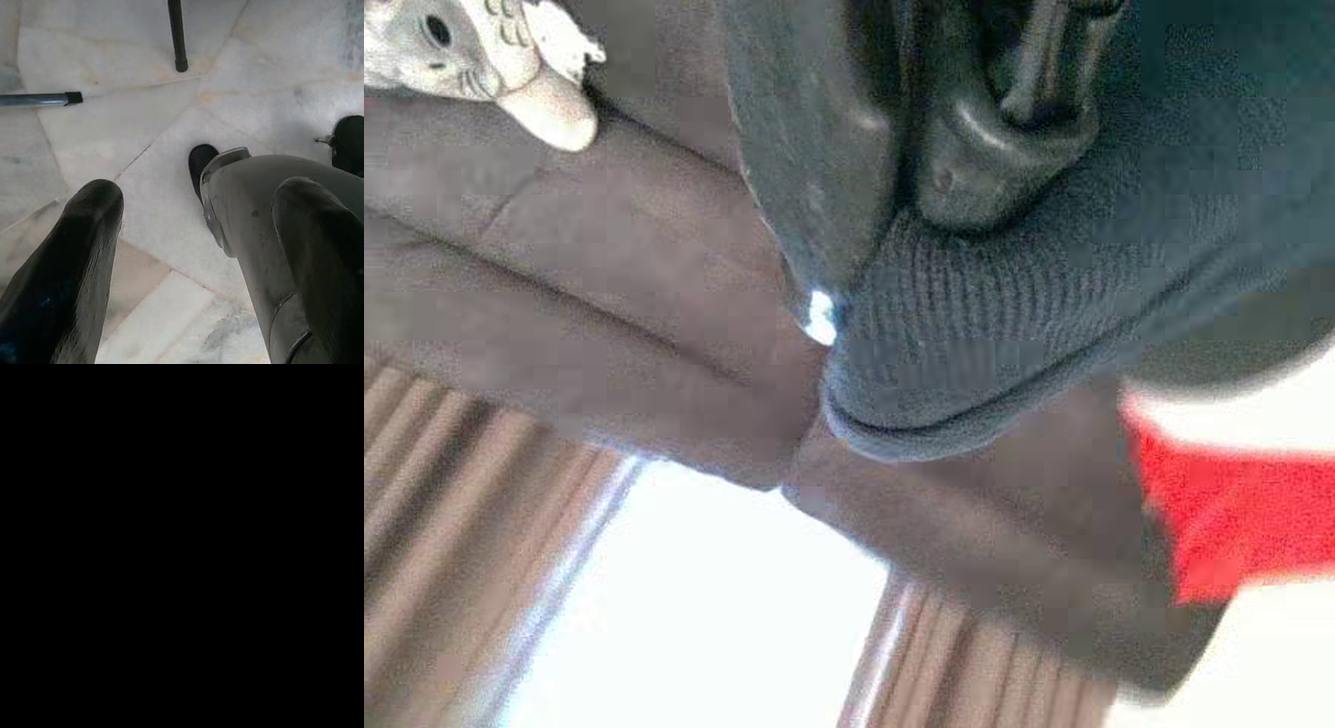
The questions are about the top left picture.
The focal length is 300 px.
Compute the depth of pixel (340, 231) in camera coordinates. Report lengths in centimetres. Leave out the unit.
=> 7.0
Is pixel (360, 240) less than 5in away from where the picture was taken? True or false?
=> true
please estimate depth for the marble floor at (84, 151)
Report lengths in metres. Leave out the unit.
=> 0.590
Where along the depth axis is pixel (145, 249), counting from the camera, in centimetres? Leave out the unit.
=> 61.6
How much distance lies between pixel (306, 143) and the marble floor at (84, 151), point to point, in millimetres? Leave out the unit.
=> 432
